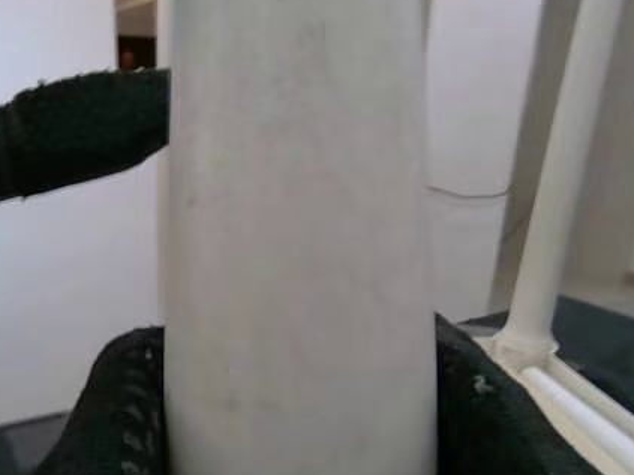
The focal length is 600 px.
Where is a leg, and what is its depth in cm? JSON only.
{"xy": [297, 316], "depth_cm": 6.3}
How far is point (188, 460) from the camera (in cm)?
6.9
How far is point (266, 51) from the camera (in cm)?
6.5
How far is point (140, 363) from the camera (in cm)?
7.7
